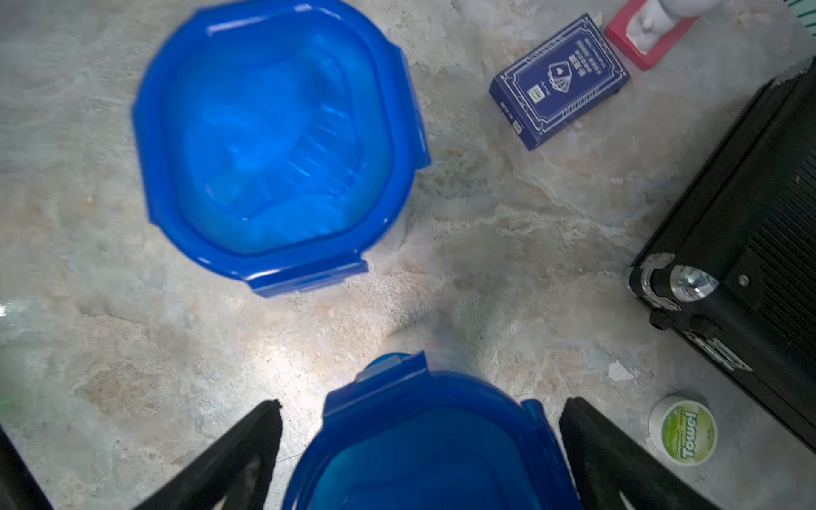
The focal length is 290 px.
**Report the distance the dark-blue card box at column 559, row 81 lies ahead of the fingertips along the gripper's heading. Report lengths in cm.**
19.0 cm

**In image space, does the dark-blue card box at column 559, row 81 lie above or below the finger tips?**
above

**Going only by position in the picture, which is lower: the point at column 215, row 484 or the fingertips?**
the point at column 215, row 484

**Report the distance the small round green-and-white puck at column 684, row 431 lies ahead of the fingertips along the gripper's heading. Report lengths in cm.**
7.8 cm

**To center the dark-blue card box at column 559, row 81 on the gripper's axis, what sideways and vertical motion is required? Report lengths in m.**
right by 0.108 m, up by 0.099 m

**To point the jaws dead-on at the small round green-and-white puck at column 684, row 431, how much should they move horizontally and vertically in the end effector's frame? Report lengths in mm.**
right by 204 mm, down by 125 mm

